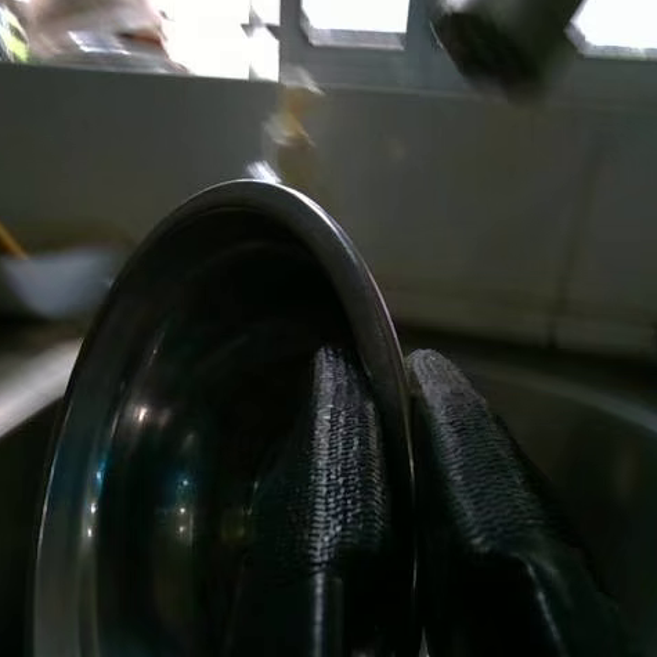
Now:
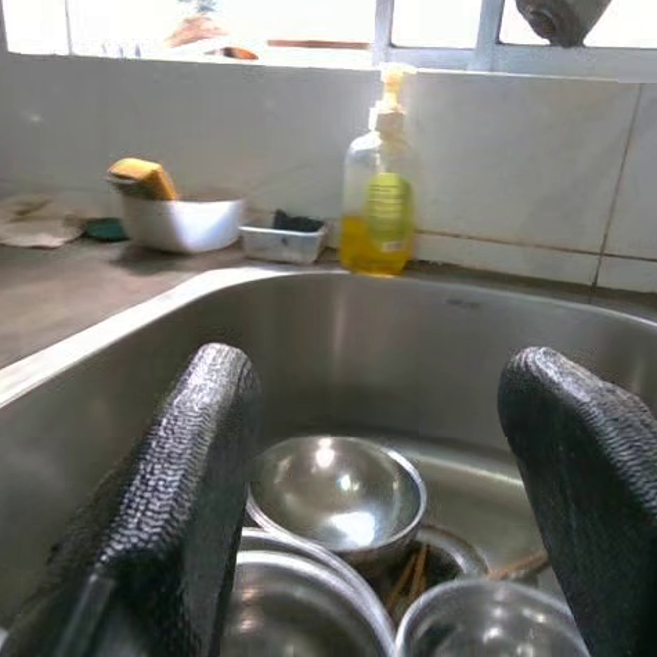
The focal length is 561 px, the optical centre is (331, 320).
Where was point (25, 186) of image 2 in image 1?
out of view
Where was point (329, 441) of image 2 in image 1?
hidden
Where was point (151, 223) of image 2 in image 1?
out of view
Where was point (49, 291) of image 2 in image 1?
out of view
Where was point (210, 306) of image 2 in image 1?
[52, 416]
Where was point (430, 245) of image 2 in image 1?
hidden
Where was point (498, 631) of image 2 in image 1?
out of view
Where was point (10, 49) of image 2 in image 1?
out of view
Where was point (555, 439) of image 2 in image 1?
on the gripper
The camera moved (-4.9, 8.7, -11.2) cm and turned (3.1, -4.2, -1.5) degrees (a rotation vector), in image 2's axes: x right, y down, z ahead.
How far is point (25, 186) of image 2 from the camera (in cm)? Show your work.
Same point in image 1: out of view, so can't triangulate
Depth ≈ 77.6 cm
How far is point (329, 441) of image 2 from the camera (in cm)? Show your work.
Same point in image 1: hidden, so can't triangulate
Depth ≈ 52.9 cm
